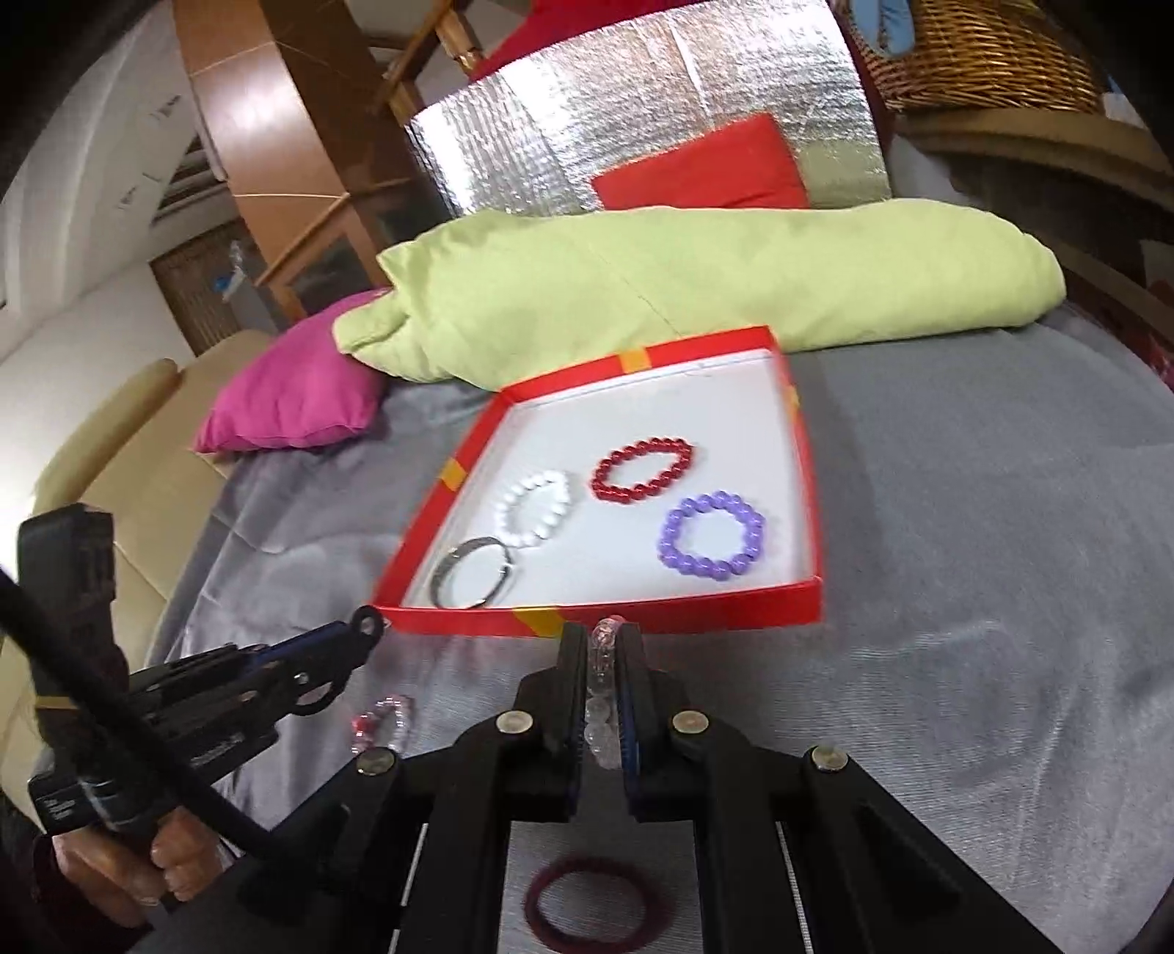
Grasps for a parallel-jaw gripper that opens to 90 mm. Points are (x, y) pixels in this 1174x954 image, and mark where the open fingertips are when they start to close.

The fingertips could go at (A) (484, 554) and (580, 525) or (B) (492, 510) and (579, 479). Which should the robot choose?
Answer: B

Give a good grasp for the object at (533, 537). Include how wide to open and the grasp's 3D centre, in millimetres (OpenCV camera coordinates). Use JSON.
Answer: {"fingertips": [[484, 535], [586, 478]], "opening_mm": 82, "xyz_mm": [-42, -7, 308]}

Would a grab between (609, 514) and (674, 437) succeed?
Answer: Yes

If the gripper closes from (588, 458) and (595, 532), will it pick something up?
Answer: No

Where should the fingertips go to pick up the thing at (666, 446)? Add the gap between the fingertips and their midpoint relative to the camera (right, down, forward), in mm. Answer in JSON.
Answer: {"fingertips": [[632, 441], [651, 513]], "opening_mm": 81, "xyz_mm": [30, -29, 289]}

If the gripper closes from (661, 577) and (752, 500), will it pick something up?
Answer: Yes

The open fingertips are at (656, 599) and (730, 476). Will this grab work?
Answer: Yes

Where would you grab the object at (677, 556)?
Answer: [[685, 600], [734, 481]]

